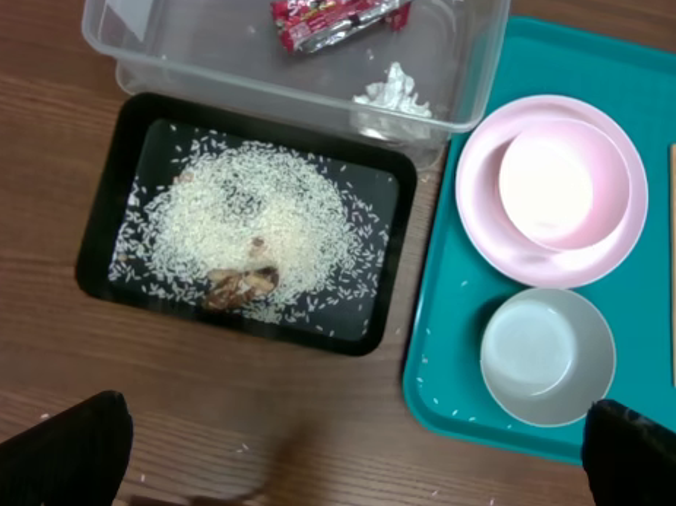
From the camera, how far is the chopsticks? Looking through the camera, the chopsticks is about 46 centimeters away.
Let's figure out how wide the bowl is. The physical width of the bowl comes out to 11 centimeters.
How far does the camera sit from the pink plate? The camera sees the pink plate at a depth of 45 centimeters.
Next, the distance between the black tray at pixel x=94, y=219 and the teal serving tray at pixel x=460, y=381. A straight line from the black tray at pixel x=94, y=219 to the teal serving tray at pixel x=460, y=381 would be 36 centimeters long.
